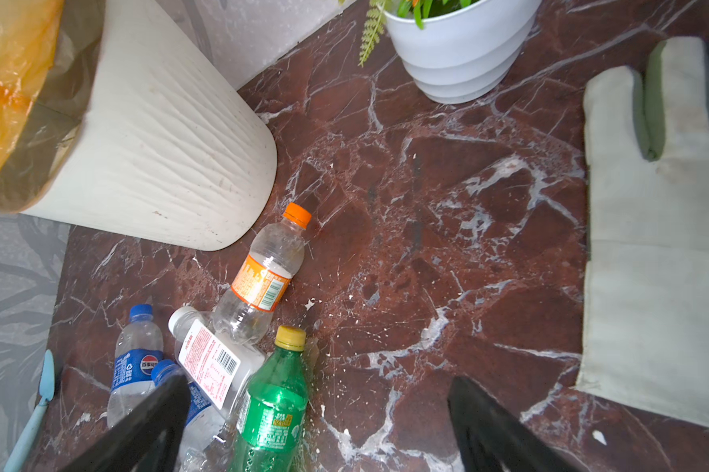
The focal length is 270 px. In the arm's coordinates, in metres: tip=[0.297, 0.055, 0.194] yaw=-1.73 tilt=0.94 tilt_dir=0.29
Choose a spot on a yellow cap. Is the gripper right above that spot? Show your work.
Yellow cap: at (291, 336)
Spot straight below the gripper: (416, 358)
Error right in the picture ≈ -0.108 m
Error up in the picture ≈ 0.018 m
Picture right, in the arm's axes = (cos(yaw), sin(yaw)) = (cos(-1.73), sin(-1.73)) = (-0.159, -0.987)
Picture up, in the arm's axes = (-sin(yaw), cos(yaw)) = (0.987, -0.159)
Move = error right * picture right + error up * picture up = -0.108 * (-0.159, -0.987) + 0.018 * (0.987, -0.159) = (0.035, 0.104) m
New position = tip + move = (0.297, 0.055) + (0.035, 0.104) = (0.332, 0.159) m
Distance to move = sqrt(0.035^2 + 0.104^2) = 0.110 m
Lined up (within 0.02 m)? 0.110 >= 0.02, so no
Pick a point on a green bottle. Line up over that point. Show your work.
Green bottle: at (273, 409)
Spot straight below the gripper: (416, 358)
Error right in the picture ≈ -0.118 m
Error up in the picture ≈ -0.039 m
Picture right, in the arm's axes = (cos(yaw), sin(yaw)) = (cos(-1.73), sin(-1.73)) = (-0.159, -0.987)
Picture up, in the arm's axes = (-sin(yaw), cos(yaw)) = (0.987, -0.159)
Move = error right * picture right + error up * picture up = -0.118 * (-0.159, -0.987) + (-0.039) * (0.987, -0.159) = (-0.020, 0.123) m
New position = tip + move = (0.297, 0.055) + (-0.020, 0.123) = (0.277, 0.178) m
Distance to move = sqrt((-0.020)^2 + 0.123^2) = 0.125 m
Lined up to begin with (within 0.02 m)? 0.125 >= 0.02, so no
